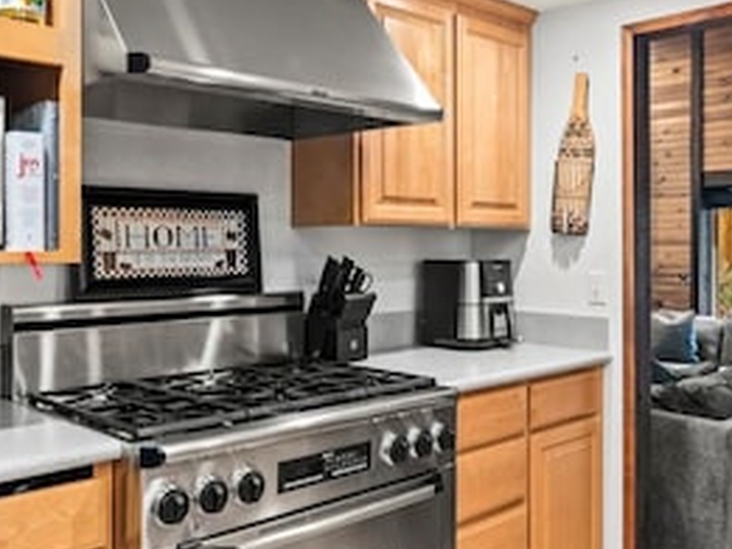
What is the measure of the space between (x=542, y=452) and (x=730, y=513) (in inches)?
28.9

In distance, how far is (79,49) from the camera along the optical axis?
196 cm

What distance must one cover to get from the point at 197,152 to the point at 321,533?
48.1 inches

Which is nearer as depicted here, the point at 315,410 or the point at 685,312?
the point at 315,410

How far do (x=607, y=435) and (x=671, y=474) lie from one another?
26 centimetres

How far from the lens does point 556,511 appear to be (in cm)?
301

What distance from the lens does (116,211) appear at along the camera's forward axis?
2437 millimetres

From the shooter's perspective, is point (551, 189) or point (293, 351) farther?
point (551, 189)

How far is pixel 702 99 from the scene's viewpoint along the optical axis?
6150 millimetres

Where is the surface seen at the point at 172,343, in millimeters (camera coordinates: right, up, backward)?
(-558, -198, -2528)

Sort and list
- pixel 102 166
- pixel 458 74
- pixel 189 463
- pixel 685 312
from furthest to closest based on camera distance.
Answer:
1. pixel 685 312
2. pixel 458 74
3. pixel 102 166
4. pixel 189 463

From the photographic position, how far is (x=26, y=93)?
2045 millimetres

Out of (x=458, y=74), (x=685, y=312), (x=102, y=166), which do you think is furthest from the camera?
(x=685, y=312)

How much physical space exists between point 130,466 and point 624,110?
224 cm

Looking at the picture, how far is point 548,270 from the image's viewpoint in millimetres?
3462

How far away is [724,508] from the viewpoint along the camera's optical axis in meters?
3.04

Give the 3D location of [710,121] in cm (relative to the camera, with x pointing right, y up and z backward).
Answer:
(242, 107, -613)

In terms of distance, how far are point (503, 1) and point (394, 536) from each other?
203 cm

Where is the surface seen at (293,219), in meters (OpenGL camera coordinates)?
(-0.24, 0.18, -2.93)

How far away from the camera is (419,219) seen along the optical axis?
9.74ft

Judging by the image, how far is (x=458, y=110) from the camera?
10.2 feet

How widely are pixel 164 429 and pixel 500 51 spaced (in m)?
2.11

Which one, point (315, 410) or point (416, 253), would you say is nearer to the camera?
point (315, 410)
